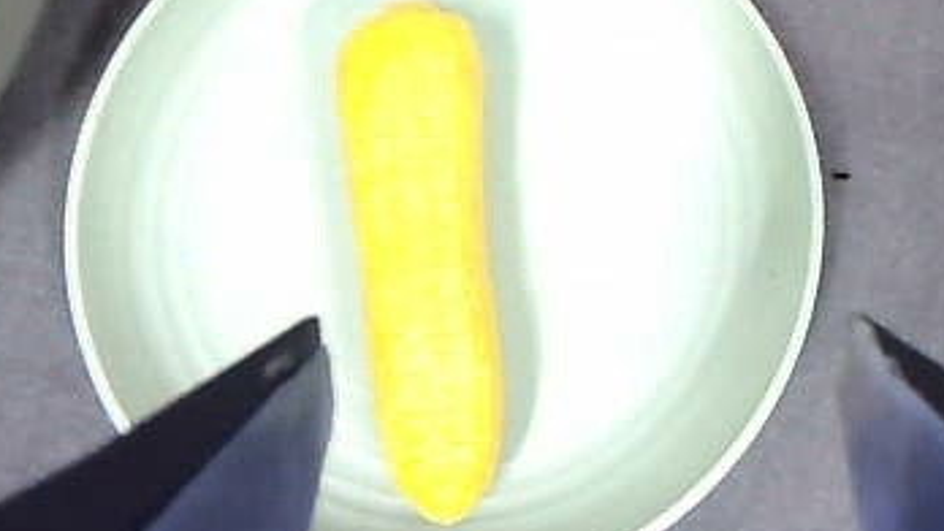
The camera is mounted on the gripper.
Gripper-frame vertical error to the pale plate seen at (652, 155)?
down: 6.8 cm
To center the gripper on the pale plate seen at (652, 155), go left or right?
right
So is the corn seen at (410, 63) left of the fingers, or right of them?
left
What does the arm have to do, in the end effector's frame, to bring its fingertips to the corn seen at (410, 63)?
left: 4.7 cm; down: 3.2 cm; forward: 19.1 cm
